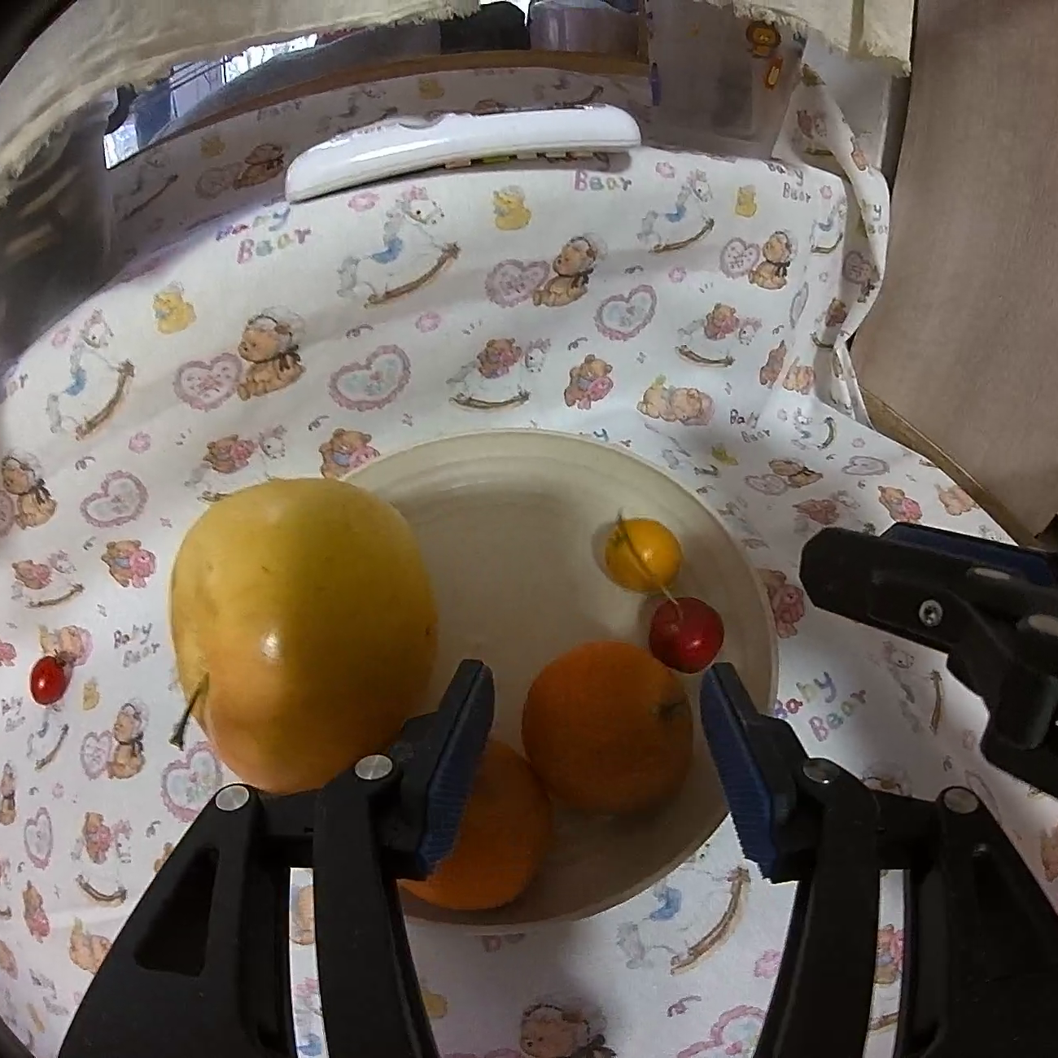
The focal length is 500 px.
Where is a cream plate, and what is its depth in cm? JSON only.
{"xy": [511, 516], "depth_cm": 21.0}
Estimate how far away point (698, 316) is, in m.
0.254
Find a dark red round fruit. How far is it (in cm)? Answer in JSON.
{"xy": [687, 633], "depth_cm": 16.0}
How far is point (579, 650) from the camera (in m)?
0.130
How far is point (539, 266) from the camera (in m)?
0.187
